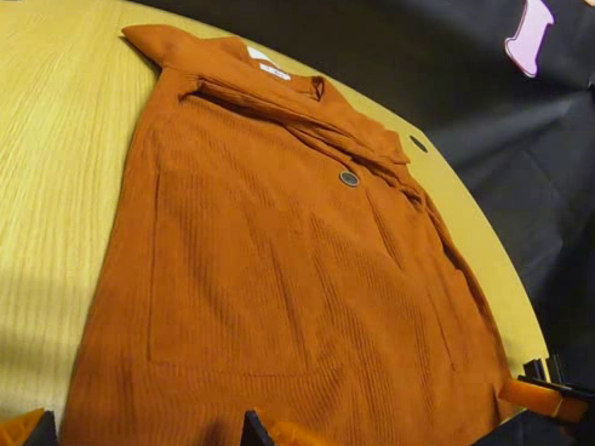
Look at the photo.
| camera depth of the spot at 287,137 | 38.9 cm |
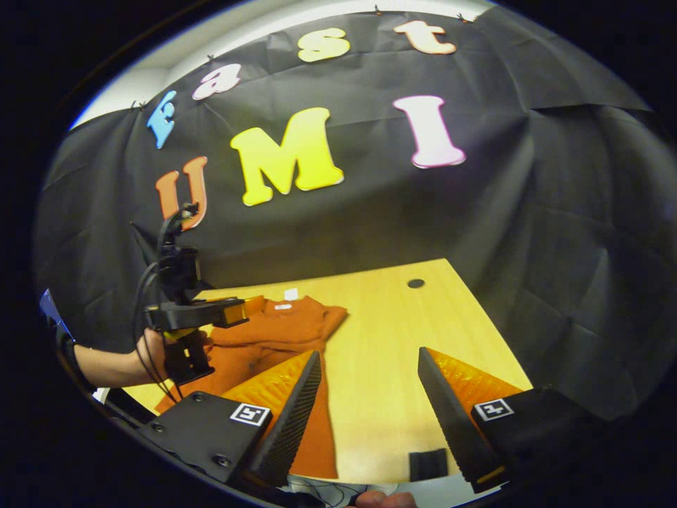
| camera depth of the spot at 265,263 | 83.2 cm |
